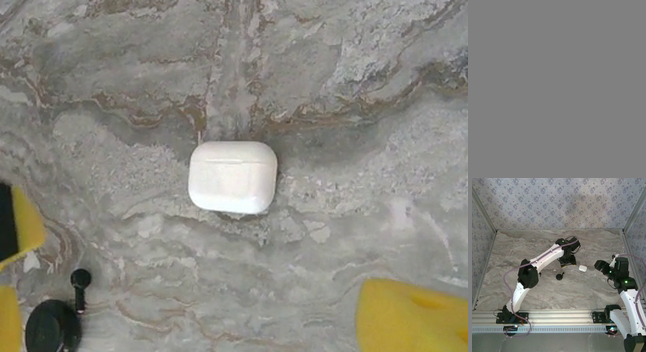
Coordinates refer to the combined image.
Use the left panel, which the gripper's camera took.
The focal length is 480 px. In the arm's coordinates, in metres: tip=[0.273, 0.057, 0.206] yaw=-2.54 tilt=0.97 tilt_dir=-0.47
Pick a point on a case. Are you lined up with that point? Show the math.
Case: at (233, 178)
Going straight down, the gripper lands at: (405, 299)
Offset right in the picture ≈ -0.084 m
Offset up in the picture ≈ 0.072 m
Picture right, in the arm's axes = (cos(yaw), sin(yaw)) = (cos(-2.54), sin(-2.54)) = (-0.824, -0.566)
Picture up, in the arm's axes = (-sin(yaw), cos(yaw)) = (0.566, -0.824)
Move = offset right · picture right + offset up · picture up = -0.084 · (-0.824, -0.566) + 0.072 · (0.566, -0.824) = (0.110, -0.012) m
Target = tip + move = (0.273, 0.057) + (0.110, -0.012) = (0.383, 0.045) m
Distance to move = √(0.110² + (-0.012)²) = 0.111 m
Lined up (within 0.02 m)? 0.111 ≥ 0.02, so no
